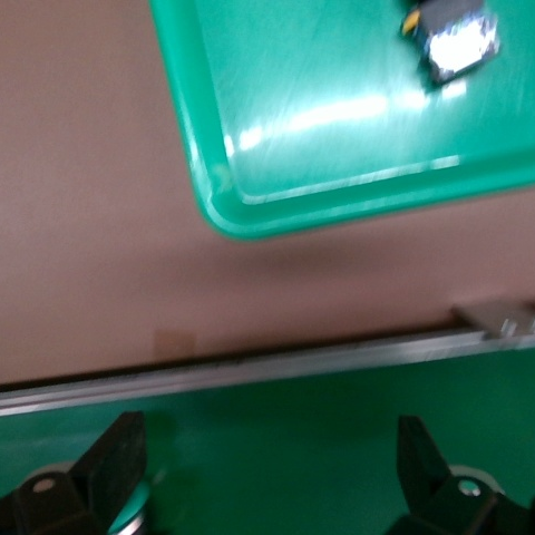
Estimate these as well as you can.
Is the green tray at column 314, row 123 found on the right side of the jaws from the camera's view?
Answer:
Yes.
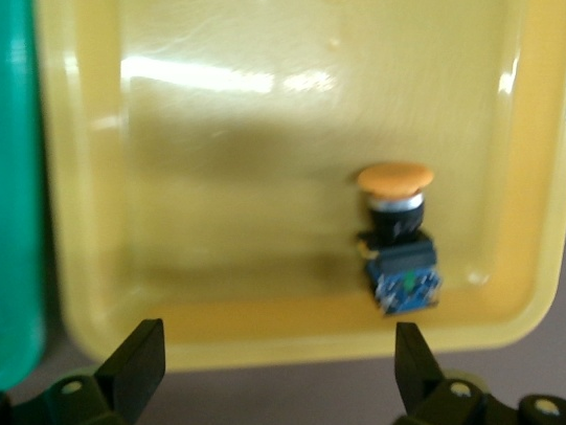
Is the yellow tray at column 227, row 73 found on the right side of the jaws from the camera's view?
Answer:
No.
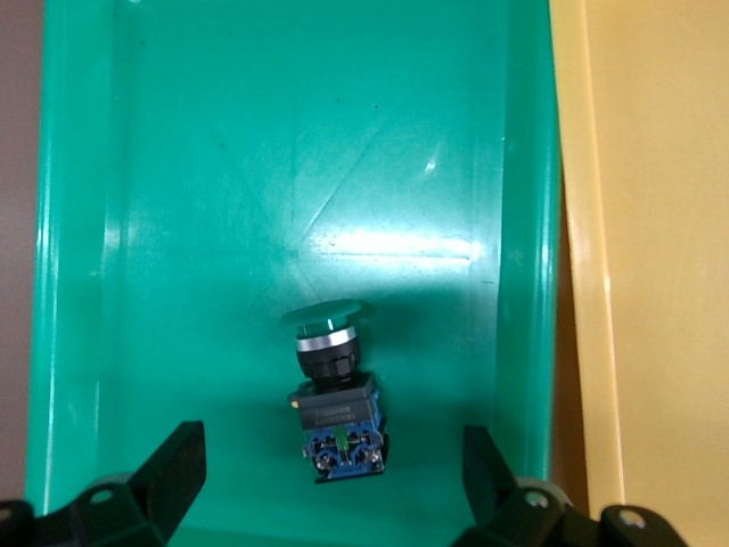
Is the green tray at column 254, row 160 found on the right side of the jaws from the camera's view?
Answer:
No.
